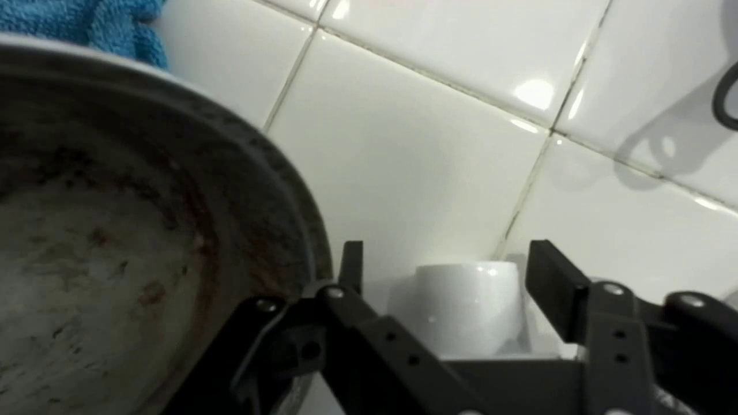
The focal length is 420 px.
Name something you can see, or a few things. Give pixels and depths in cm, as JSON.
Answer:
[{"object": "wide grey-rimmed pan", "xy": [116, 248], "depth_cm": 17.1}]

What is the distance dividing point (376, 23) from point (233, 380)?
0.156 m

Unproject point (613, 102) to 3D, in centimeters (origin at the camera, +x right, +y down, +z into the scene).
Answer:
(10.2, -4.6, 17.9)

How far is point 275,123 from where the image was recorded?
0.183 m

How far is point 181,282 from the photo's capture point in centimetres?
17.6

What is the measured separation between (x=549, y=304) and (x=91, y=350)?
17.7 centimetres

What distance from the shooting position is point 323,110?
18.3 cm

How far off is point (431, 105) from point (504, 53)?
3.9 cm

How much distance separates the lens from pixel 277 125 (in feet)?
0.599

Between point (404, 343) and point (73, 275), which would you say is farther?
point (73, 275)

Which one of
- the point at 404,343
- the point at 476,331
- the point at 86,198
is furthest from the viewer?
the point at 86,198

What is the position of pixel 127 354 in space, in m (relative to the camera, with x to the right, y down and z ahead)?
(-0.100, 0.058, 0.172)

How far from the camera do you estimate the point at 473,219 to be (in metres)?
0.176

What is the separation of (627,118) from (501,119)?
0.172 feet

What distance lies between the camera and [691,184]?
0.175 meters

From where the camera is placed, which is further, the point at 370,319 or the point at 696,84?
the point at 696,84

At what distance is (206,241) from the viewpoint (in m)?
0.174

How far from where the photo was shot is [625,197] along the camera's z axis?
6.90 inches
